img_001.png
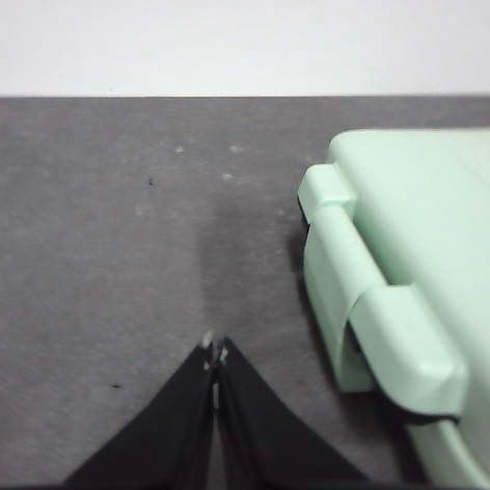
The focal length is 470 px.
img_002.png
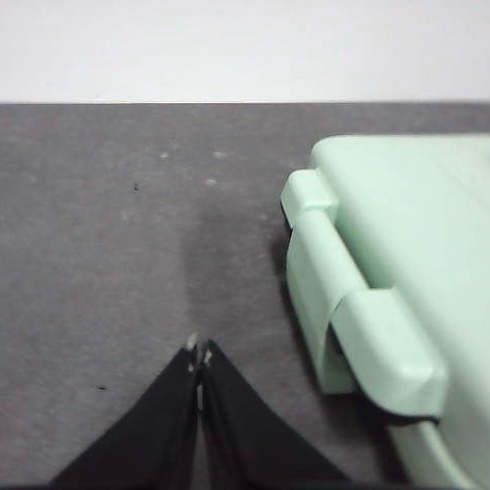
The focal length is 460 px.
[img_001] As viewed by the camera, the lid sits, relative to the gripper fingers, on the right.
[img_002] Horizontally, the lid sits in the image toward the right.
